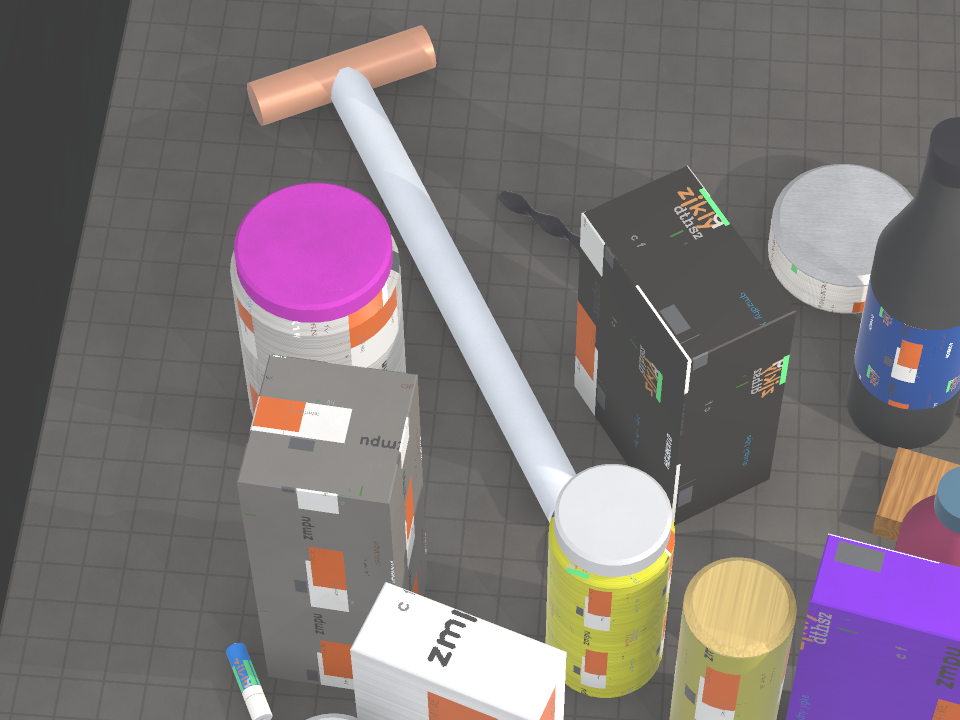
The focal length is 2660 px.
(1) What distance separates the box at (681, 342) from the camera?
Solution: approximately 1.29 meters
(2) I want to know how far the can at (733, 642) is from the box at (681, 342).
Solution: approximately 0.15 meters
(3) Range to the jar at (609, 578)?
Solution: approximately 1.26 meters
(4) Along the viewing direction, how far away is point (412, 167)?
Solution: approximately 1.53 meters
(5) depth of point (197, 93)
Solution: approximately 1.58 meters
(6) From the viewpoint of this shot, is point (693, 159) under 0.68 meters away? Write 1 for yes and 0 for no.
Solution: 0
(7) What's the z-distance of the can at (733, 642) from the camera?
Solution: approximately 1.23 meters
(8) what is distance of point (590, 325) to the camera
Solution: approximately 1.40 meters
